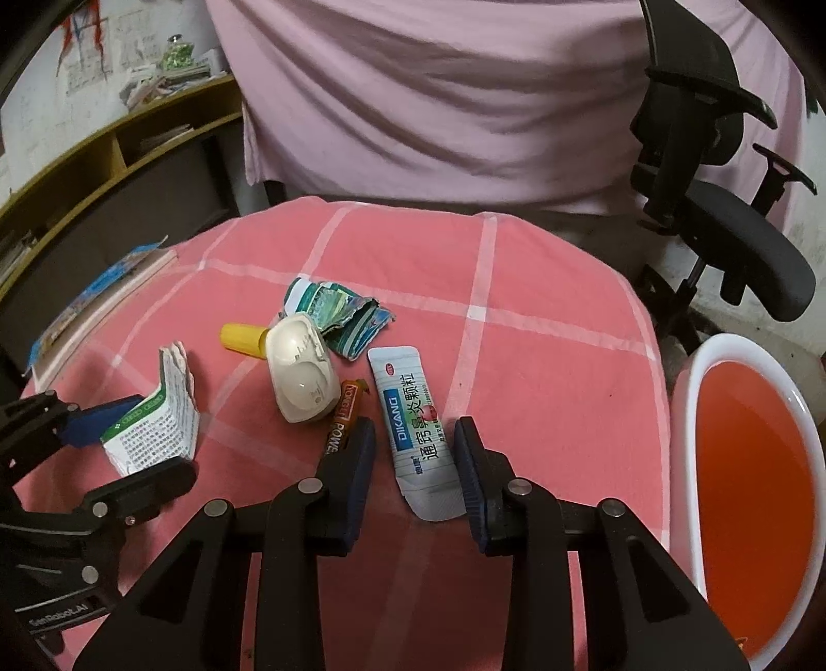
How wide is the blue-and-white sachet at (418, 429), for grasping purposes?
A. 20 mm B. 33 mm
A. 20 mm
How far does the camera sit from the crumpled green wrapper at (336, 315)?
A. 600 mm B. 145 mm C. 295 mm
B. 145 mm
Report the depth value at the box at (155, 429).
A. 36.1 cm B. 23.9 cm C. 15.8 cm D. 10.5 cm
D. 10.5 cm
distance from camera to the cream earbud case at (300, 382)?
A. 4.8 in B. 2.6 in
A. 4.8 in
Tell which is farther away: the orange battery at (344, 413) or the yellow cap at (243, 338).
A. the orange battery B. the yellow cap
B. the yellow cap
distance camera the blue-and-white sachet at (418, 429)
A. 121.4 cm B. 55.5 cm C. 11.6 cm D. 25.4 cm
C. 11.6 cm
